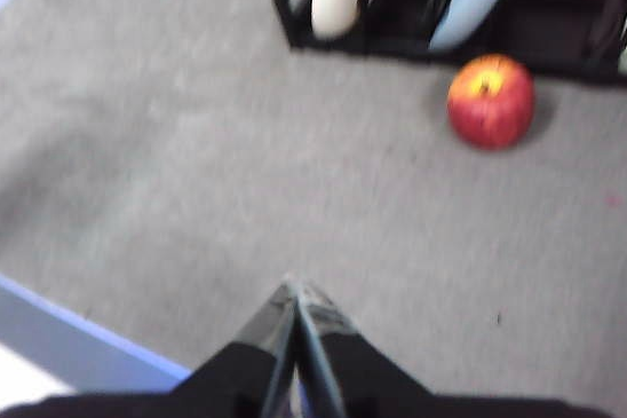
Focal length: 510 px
Shift needed to aim at the apple, excluding any forward motion, in mm?

Right by 156 mm / up by 1 mm

Robot self-check: advance 100 mm in gripper direction; still short of the apple? Answer yes or no.

Yes

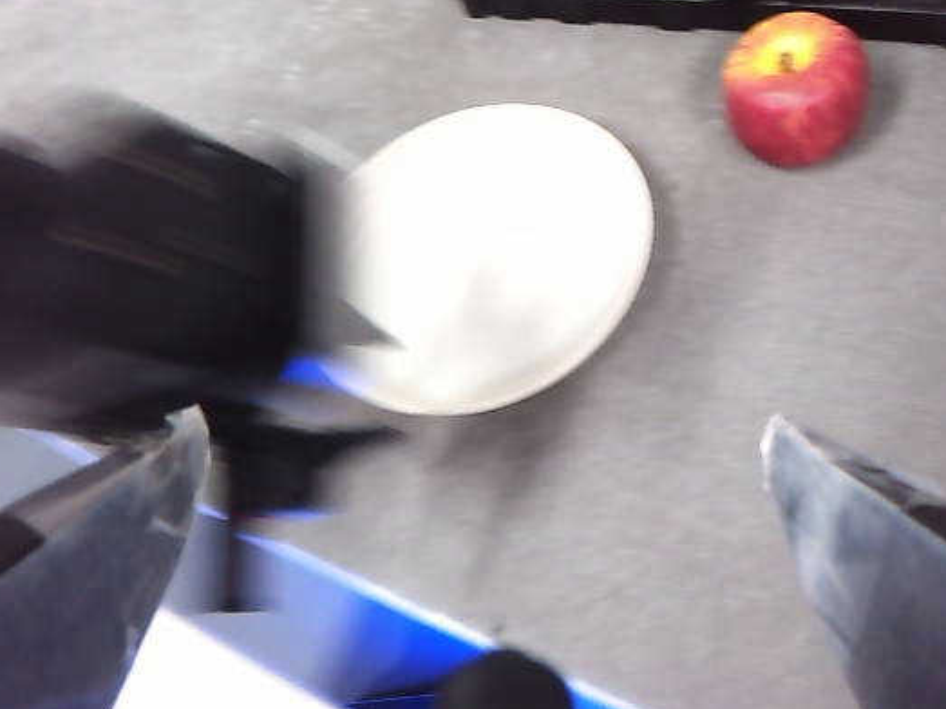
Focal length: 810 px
Shift needed to aim at the apple, excluding any forward motion, in mm?

Right by 148 mm / up by 26 mm

Robot self-check: advance 100 mm in gripper direction; still short of the apple? Answer yes or no.

Yes

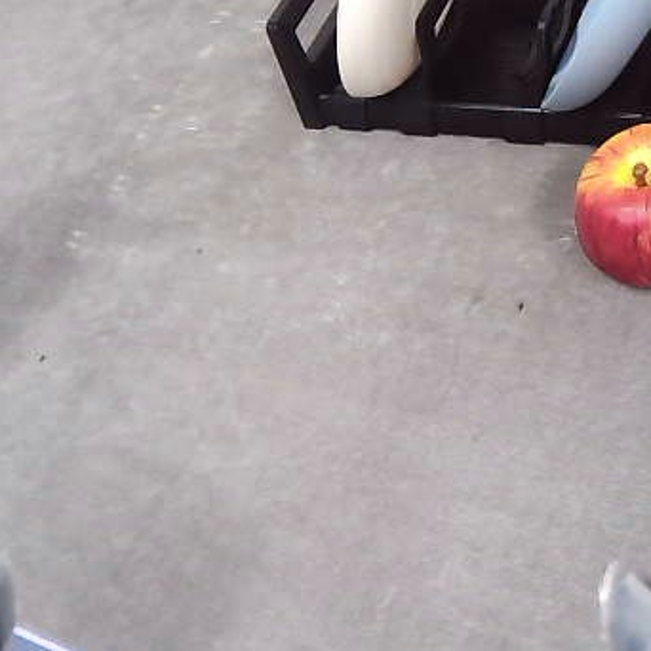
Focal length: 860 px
Shift needed to aim at the apple, excluding any forward motion, in mm?

Right by 153 mm / up by 28 mm

Robot self-check: advance 130 mm in gripper direction; still short of the apple? Answer yes or no.

Yes

